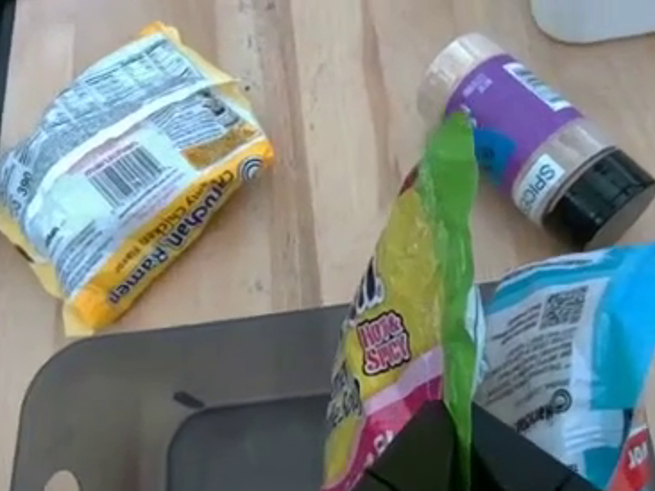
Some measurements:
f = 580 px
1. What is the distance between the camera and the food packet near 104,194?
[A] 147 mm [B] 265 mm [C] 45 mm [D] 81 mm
[B] 265 mm
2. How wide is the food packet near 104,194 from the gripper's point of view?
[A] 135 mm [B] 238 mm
[A] 135 mm
